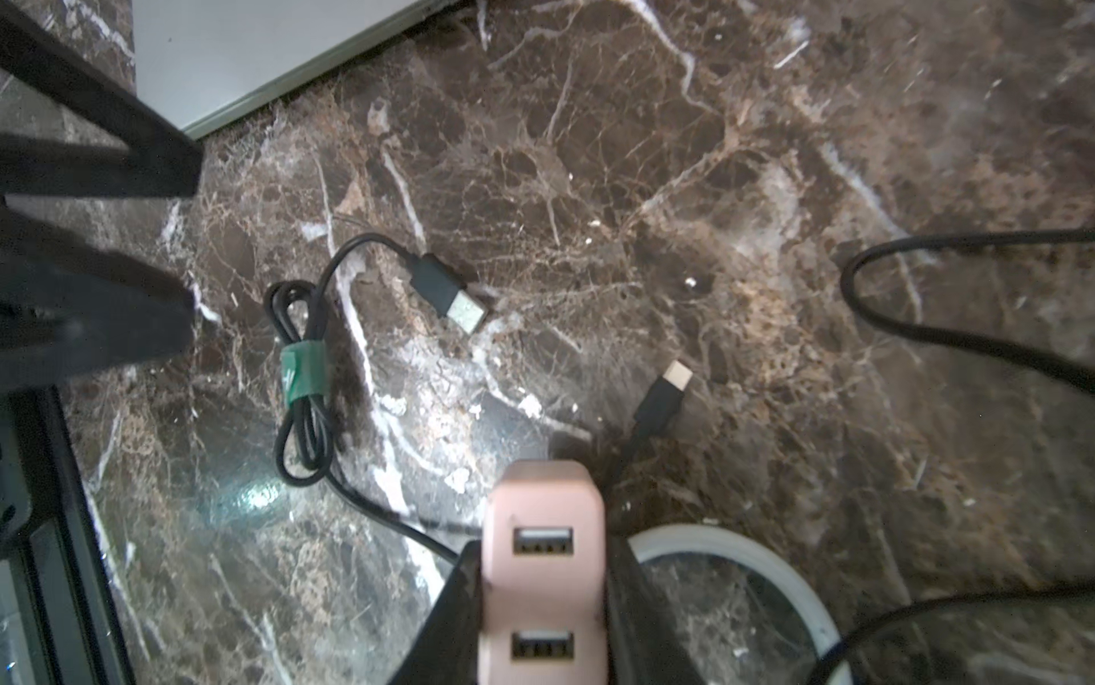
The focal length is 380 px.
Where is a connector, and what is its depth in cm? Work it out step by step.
Position in the image: (435, 281)
Opposite edges: (415, 260), (477, 326)
Span in the image = √((477 − 415)² + (326 − 260)²) = 91 px
Actual span ≈ 3.7 cm
Distance = focal length × actual span / span in the image = 380 × 3.7 / 91 = 15.5 cm
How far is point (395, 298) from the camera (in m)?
0.162
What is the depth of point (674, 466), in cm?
12.9
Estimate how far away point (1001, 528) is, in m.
0.107
